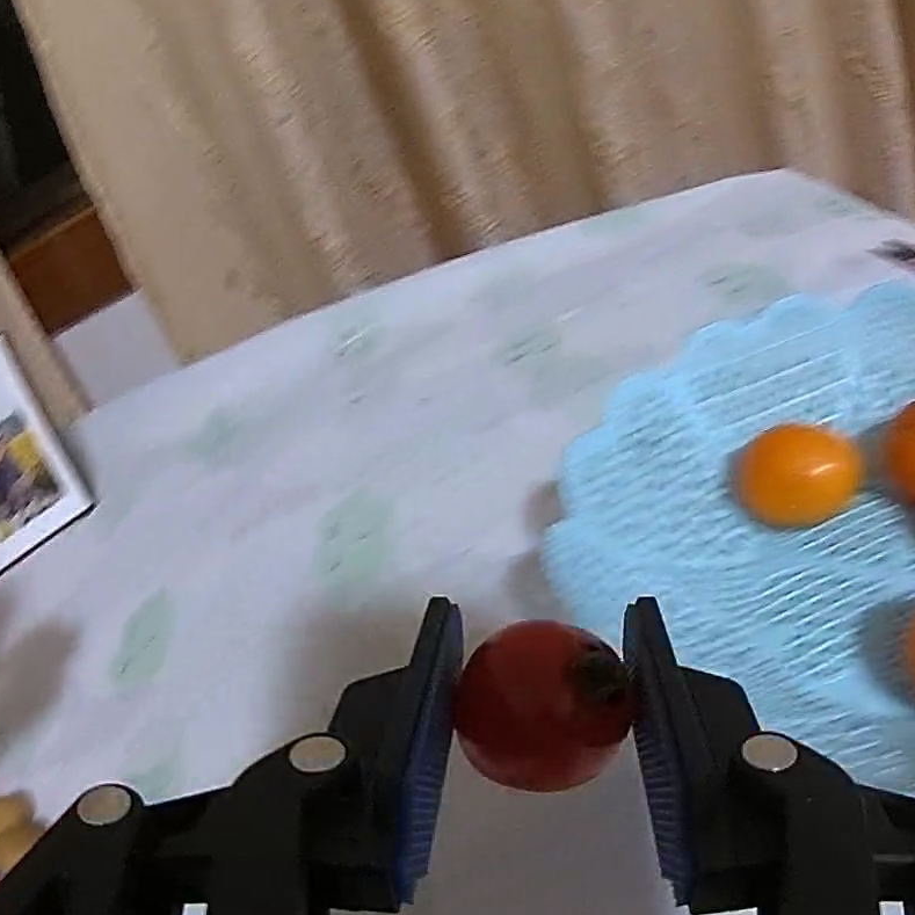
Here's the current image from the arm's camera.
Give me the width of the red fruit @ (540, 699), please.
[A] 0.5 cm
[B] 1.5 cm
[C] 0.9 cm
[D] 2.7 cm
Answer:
[D] 2.7 cm
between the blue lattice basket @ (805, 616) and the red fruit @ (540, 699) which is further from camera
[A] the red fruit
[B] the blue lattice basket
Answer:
[B] the blue lattice basket
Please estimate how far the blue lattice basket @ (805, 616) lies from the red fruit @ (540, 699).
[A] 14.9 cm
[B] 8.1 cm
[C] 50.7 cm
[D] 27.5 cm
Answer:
[A] 14.9 cm
